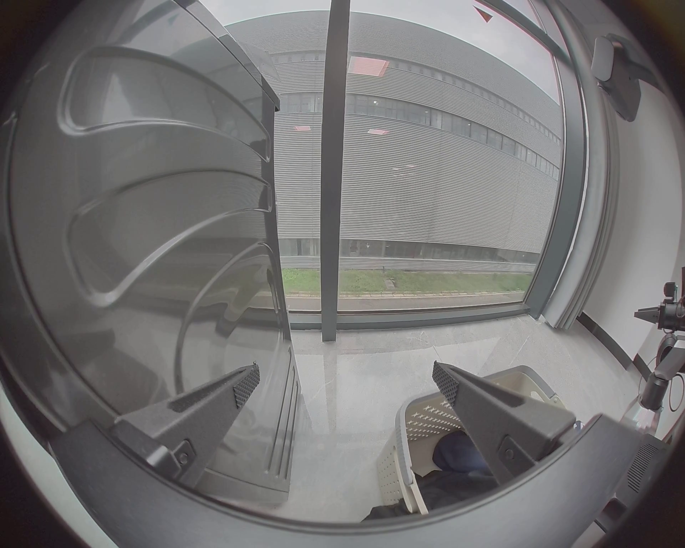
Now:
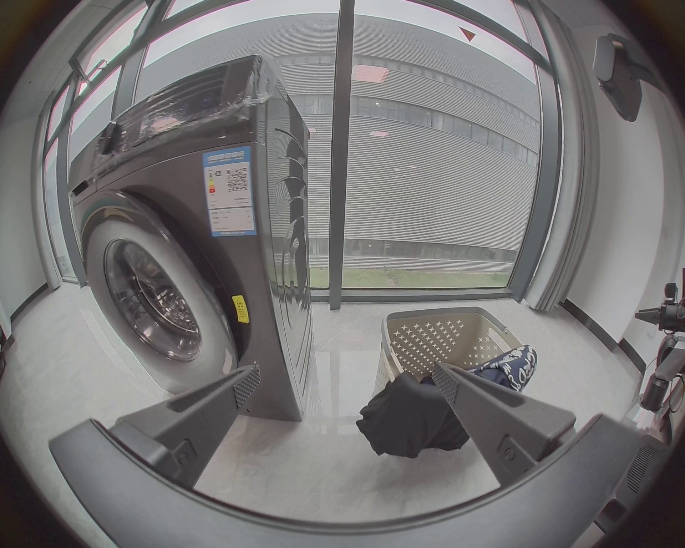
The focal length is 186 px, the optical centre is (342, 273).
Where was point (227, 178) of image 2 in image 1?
out of view
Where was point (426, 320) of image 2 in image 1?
hidden
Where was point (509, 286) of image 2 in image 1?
[526, 300]
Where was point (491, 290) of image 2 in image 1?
[507, 306]
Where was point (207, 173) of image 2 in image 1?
out of view
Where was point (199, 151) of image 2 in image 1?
out of view
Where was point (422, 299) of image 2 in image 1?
[433, 323]
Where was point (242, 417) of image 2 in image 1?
[218, 486]
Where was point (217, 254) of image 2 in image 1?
out of view
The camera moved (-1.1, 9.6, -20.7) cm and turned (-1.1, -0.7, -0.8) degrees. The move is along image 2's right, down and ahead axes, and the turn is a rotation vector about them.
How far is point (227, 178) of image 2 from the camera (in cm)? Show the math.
Match in image 1: out of view, so can't triangulate
Depth by eye ≈ 18.7 cm
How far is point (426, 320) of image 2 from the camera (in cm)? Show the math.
Match in image 1: hidden, so can't triangulate
Depth by eye ≈ 52.2 cm
